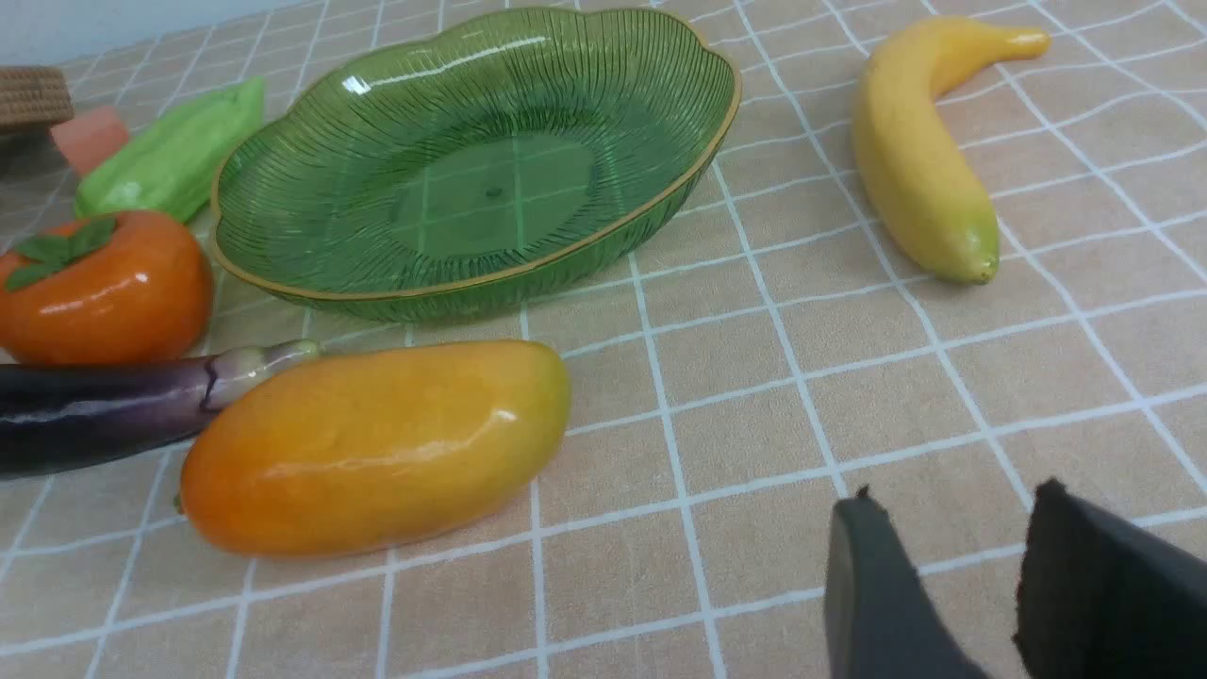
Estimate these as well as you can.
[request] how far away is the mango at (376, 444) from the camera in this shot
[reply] Roughly 24.9 centimetres.
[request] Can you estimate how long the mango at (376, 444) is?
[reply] Roughly 11.7 centimetres.
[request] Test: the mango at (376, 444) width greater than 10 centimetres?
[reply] Nope.
